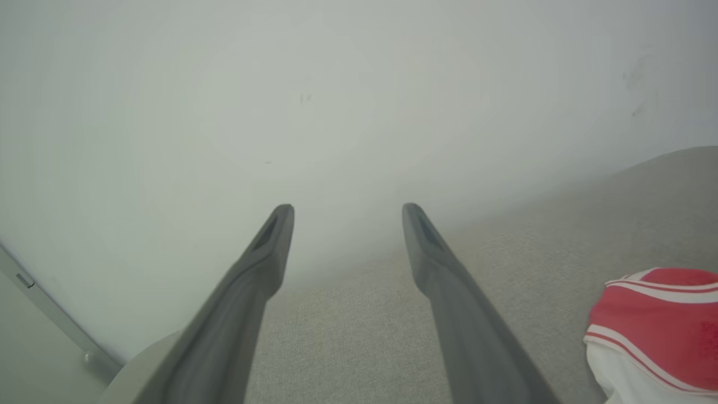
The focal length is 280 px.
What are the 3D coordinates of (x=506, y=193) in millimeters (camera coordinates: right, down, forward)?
(352, 2, 638)

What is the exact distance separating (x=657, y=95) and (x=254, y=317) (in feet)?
3.159

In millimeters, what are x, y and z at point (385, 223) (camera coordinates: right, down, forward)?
(64, 67, 614)

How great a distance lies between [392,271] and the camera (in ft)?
1.316

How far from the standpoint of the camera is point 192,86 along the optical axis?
0.466 metres

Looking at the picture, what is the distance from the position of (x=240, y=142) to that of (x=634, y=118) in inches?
35.14

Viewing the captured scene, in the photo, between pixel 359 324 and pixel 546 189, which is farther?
pixel 546 189

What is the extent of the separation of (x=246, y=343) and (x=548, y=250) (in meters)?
0.390

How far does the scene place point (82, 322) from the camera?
59.5 centimetres

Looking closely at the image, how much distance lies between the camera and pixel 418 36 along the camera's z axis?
495mm

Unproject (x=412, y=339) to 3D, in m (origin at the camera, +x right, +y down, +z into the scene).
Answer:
(0.059, 0.153, 0.284)

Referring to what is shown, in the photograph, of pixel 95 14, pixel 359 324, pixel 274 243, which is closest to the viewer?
pixel 274 243

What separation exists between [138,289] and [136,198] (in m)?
0.221

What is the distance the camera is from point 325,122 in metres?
0.520

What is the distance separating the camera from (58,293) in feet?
1.831

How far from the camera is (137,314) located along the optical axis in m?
0.606

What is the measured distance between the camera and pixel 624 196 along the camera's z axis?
400mm

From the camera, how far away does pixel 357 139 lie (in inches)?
21.28

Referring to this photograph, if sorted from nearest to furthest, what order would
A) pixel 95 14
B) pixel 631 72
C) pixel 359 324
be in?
pixel 359 324
pixel 95 14
pixel 631 72

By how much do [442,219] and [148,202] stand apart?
2.004 feet

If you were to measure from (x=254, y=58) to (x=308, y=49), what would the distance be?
9.2 centimetres

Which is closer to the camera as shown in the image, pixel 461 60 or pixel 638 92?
pixel 461 60

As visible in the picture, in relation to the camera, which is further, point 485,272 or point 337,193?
point 337,193
